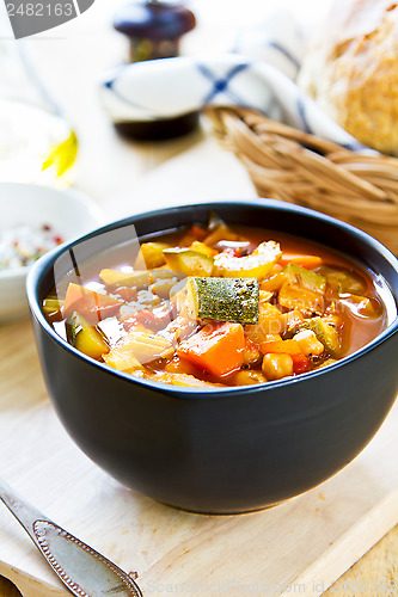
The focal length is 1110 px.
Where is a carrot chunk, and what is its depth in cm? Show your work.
Pixel: (215, 349)
Edge pixels: (178, 355), (244, 344)
Size in the image = sqrt((244 - 178)^2 + (355 - 344)^2) = 67 px
Physical size ≈ 2.4 cm
Depth = focal length * physical size / size in the image = 1110 * 2.4 / 67 = 39.8 cm
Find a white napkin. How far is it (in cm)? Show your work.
Pixel: (225, 82)
Edge pixels: (100, 85), (356, 140)
Size in the image = sqrt((356 - 100)^2 + (140 - 85)^2) = 262 px
Physical size ≈ 15.0 cm
Depth = focal length * physical size / size in the image = 1110 * 15.0 / 262 = 63.5 cm
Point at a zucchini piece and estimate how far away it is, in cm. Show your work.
Pixel: (220, 300)
Edge pixels: (177, 297), (258, 301)
Size in the image = sqrt((258 - 177)^2 + (301 - 297)^2) = 81 px
Physical size ≈ 3.1 cm
Depth = focal length * physical size / size in the image = 1110 * 3.1 / 81 = 42.5 cm
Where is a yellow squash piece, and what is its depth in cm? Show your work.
Pixel: (134, 277)
Edge pixels: (100, 278), (176, 275)
Size in the image = sqrt((176 - 100)^2 + (278 - 275)^2) = 76 px
Physical size ≈ 3.1 cm
Depth = focal length * physical size / size in the image = 1110 * 3.1 / 76 = 45.3 cm
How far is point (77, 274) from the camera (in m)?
0.47
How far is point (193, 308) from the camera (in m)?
0.42
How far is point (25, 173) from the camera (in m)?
0.67
